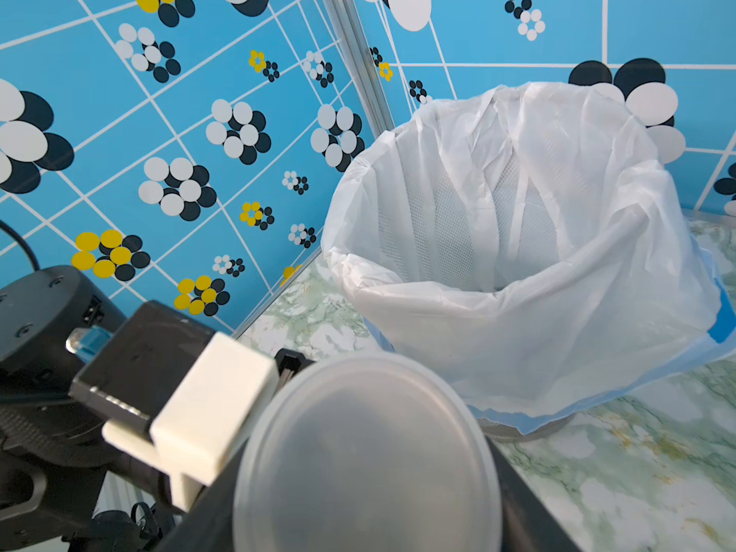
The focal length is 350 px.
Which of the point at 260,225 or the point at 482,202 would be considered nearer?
the point at 482,202

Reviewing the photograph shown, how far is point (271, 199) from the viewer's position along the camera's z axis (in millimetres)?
683

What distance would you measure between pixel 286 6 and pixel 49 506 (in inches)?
26.79

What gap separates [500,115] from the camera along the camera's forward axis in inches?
12.80

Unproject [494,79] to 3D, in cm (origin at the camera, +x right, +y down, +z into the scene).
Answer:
(20.5, -29.9, 55.7)

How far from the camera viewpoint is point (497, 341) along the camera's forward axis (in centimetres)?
20.5

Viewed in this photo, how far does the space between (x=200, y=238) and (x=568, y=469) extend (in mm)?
612

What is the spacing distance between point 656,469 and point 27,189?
30.71 inches

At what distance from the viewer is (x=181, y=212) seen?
579 millimetres

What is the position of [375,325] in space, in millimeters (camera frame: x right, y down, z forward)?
(6, 32, 245)

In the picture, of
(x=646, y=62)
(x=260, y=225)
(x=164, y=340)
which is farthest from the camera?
(x=260, y=225)

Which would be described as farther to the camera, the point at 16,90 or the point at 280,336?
the point at 280,336

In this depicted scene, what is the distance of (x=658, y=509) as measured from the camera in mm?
324

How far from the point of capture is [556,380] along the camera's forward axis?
231mm

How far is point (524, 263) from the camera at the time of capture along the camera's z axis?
0.428 m

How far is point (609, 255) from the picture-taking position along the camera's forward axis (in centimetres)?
19.0

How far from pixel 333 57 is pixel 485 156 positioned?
18.56 inches

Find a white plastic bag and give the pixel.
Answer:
(514, 277)
